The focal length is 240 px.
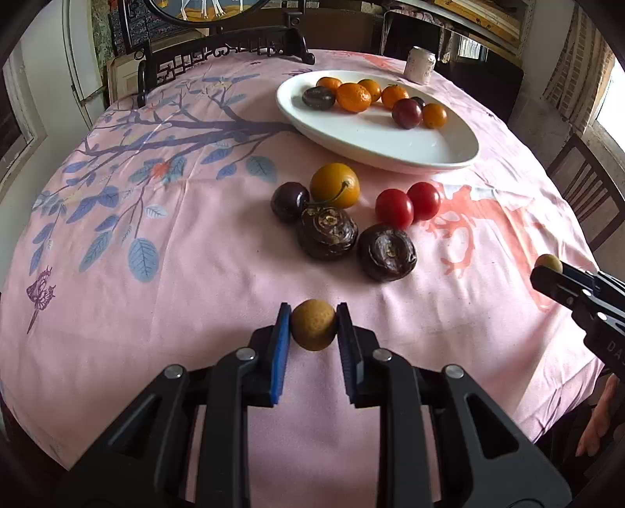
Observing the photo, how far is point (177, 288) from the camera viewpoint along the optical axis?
0.458ft

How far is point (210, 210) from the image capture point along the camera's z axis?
0.578 ft

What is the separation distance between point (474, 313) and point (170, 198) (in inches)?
10.40

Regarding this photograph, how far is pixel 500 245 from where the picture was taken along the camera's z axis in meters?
0.180

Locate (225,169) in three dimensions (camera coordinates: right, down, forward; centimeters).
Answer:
(-8.1, -7.3, 20.4)

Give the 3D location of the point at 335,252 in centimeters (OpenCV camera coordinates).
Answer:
(1.4, 0.3, 14.9)

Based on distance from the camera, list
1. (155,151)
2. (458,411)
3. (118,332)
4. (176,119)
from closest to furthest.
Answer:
(458,411), (118,332), (155,151), (176,119)

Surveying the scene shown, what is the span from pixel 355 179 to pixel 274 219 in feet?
0.218

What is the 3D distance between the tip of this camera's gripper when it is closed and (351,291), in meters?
0.032

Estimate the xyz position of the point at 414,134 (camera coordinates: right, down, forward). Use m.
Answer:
(0.126, -0.141, 0.256)

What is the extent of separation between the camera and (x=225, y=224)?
0.170 m

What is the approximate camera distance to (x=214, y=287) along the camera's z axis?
14.3cm

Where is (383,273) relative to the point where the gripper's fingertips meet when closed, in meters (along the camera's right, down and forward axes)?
(0.044, -0.019, 0.012)

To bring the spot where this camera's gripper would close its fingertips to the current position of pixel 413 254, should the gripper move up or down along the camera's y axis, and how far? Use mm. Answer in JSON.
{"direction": "up", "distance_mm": 30}

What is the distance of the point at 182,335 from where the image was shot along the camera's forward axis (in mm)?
124

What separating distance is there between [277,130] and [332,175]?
0.119 meters

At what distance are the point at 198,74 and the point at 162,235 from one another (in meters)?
0.436

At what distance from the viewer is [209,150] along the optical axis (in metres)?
0.219

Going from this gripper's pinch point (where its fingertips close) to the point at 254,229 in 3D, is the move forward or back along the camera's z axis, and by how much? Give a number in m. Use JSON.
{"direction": "forward", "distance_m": 0.039}

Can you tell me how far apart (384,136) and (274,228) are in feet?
0.569

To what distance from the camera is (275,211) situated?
16.5 cm

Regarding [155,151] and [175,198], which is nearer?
[175,198]

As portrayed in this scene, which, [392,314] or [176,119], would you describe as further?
[176,119]

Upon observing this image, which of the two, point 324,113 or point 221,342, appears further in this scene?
point 324,113

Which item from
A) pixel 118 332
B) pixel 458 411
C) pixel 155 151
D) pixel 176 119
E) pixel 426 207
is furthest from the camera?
pixel 176 119

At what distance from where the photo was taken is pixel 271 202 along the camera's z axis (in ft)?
0.553

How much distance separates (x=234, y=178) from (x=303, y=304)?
13.7 centimetres
